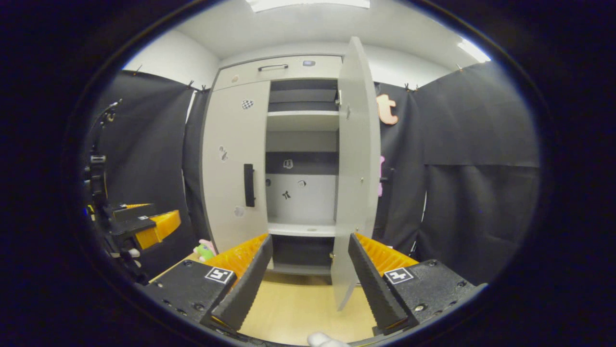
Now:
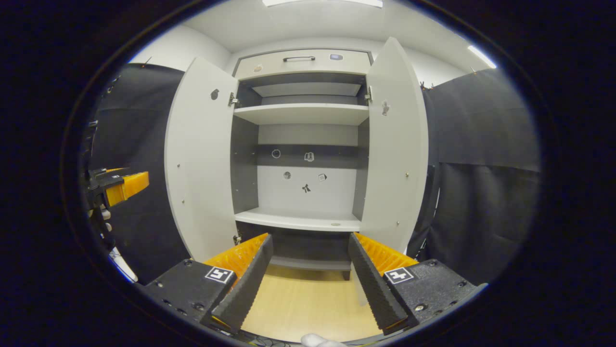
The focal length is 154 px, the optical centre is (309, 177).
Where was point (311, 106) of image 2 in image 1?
[281, 115]
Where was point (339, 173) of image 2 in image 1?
[318, 179]
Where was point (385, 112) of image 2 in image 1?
[348, 116]
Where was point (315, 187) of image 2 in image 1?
[295, 193]
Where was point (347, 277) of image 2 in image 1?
[330, 282]
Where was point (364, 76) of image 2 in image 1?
[336, 81]
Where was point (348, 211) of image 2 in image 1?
[328, 217]
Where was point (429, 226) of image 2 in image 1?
[417, 229]
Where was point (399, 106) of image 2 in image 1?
[356, 109]
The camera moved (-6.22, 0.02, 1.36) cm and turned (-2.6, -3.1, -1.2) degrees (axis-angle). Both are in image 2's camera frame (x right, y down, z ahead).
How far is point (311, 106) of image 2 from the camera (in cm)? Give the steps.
Same point in image 1: (281, 115)
Lens distortion: too large to triangulate
Estimated depth ≈ 40.8 cm
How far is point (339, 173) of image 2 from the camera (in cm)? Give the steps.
Same point in image 1: (318, 179)
Lens distortion: small
Without the rotation = (318, 179) rotated by (2.6, 3.1, 1.2) degrees = (326, 172)
Disparity in x = 326 − 339 = -13 px
Pixels from centre = 326 − 309 = 17 px
Depth = (focal length × move right − pixels from centre × move ahead) ÷ disparity = (154 × (-6.22) − 17 × 1.36) ÷ (-13) = (-957.88 − 23.12) ÷ (-13) = -981 ÷ (-13) = 75.5 cm
